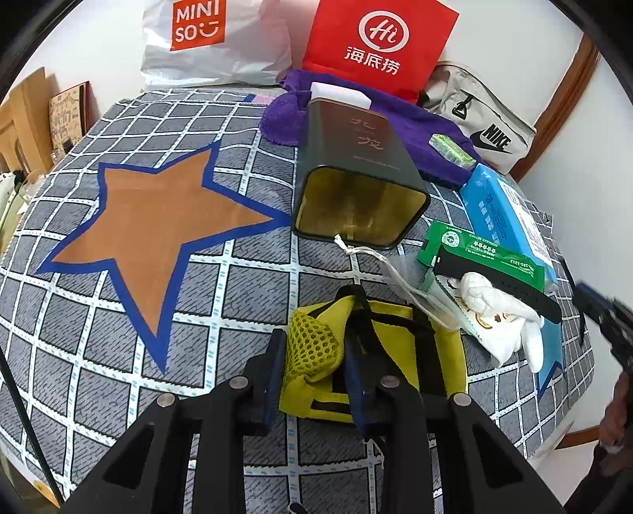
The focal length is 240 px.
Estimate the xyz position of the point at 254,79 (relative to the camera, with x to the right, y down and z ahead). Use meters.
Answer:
(-0.089, -0.299, 0.275)

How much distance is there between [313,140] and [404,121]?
33.0cm

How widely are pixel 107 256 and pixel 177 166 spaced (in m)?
0.096

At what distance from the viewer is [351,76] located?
315 mm

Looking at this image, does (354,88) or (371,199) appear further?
(354,88)

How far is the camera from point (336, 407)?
10.0 centimetres

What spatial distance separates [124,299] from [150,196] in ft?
0.276

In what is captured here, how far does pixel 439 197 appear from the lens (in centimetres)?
24.7

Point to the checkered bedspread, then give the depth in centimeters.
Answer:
(119, 336), 10.1 centimeters

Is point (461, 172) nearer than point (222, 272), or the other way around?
point (222, 272)

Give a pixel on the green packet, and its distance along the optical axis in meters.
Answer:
(487,253), 0.162 meters

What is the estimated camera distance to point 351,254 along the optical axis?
6.61 inches

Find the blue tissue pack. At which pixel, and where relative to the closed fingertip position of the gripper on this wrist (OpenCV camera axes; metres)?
(503, 214), offset (0.198, -0.098, 0.059)

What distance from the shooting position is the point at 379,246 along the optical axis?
0.178 m

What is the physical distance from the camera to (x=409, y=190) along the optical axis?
12.9cm

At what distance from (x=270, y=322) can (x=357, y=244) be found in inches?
3.35

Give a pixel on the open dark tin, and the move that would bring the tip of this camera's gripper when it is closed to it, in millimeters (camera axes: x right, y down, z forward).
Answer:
[356, 182], offset (25, -86, -4)

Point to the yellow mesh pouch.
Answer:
(332, 352)

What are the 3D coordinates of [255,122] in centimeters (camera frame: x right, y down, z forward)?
(-6.3, -16.7, 22.5)

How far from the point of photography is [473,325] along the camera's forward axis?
13.7 cm

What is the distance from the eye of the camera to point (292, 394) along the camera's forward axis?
100 millimetres

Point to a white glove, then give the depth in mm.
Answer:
(499, 312), 133 mm
